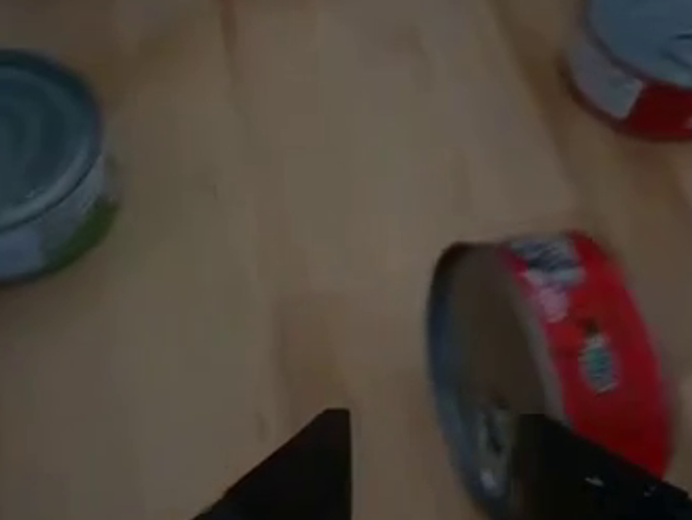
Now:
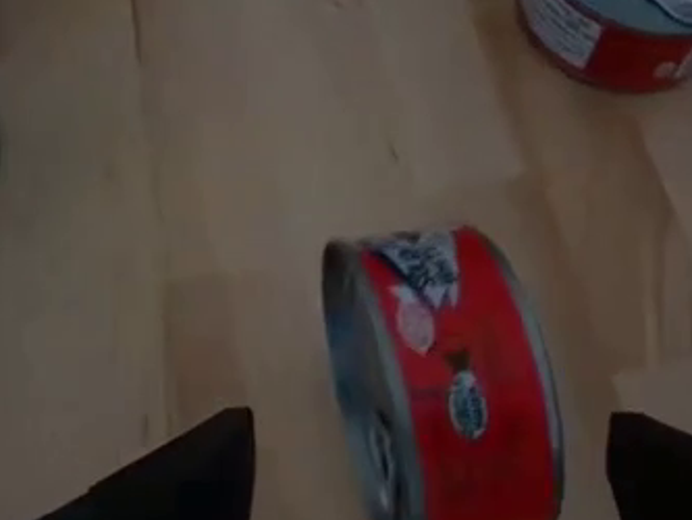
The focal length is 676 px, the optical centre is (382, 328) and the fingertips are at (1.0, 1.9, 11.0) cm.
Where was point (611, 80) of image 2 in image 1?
[649, 130]
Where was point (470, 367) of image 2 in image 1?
[599, 332]
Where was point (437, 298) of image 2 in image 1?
[564, 280]
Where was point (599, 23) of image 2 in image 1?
[641, 80]
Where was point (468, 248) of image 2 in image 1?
[583, 244]
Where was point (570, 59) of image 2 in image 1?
[613, 112]
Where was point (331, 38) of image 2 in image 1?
[403, 93]
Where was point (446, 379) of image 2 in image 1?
[580, 343]
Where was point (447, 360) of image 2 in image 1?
[580, 327]
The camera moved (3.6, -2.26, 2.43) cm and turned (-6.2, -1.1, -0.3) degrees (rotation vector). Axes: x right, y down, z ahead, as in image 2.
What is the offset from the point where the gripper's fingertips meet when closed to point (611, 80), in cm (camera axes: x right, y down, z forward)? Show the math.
Same point in image 1: (649, 130)
Lens distortion: small
With the camera's turn undone = (649, 130) rotated by (6.2, 1.1, 0.3) degrees = (676, 47)
Shift in x = 676 - 611 = 65 px
Pixels from centre = 676 - 382 = 294 px
Depth = (focal length × move right - pixels from centre × move ahead) / shift = (676 × 3.6 - 294 × 2.43) / 65 = (2433.6 - 714.42) / 65 = 1719.18 / 65 = 26.4 cm
Right of the camera = (x - centre x) × depth / focal length = (611 - 382) × 26.4 / 676 = 8.9 cm
Down from the camera = (y - centre y) × depth / focal length = (80 - 328) × 26.4 / 676 = -9.7 cm
From the fingertips = (right, down, depth) - fingertips = (8.9, -9.7, 26.4) - (1.0, 1.9, 11.0) = (7.9, -11.6, 15.4) cm
If I closed now, would that point be between the fingertips? no
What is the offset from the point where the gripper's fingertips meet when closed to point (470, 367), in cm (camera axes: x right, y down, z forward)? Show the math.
Same point in image 1: (599, 332)
Lens distortion: small
With the camera's turn undone = (599, 332) rotated by (6.2, 1.1, 0.3) degrees = (615, 260)
Shift in x = 615 - 470 = 145 px
Pixels from centre = 615 - 382 = 233 px
Depth = (focal length × move right - pixels from centre × move ahead) / shift = (676 × 3.6 - 233 × 2.43) / 145 = (2433.6 - 566.19) / 145 = 1867.41 / 145 = 12.9 cm
Right of the camera = (x - centre x) × depth / focal length = (470 - 382) × 12.9 / 676 = 1.7 cm
Down from the camera = (y - centre y) × depth / focal length = (367 - 328) × 12.9 / 676 = 0.7 cm
From the fingertips = (right, down, depth) - fingertips = (1.7, 0.7, 12.9) - (1.0, 1.9, 11.0) = (0.7, -1.2, 1.9) cm
If I closed now, would that point be between the fingertips? no
